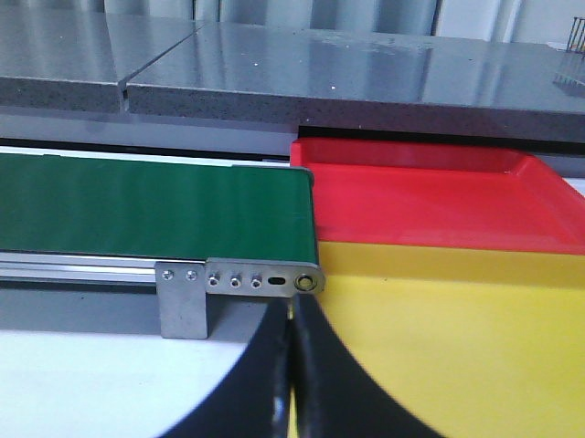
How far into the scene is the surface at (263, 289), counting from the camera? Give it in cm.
30.6 cm
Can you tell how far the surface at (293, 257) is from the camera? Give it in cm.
30.8 cm
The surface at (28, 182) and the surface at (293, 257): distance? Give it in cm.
24.1 cm
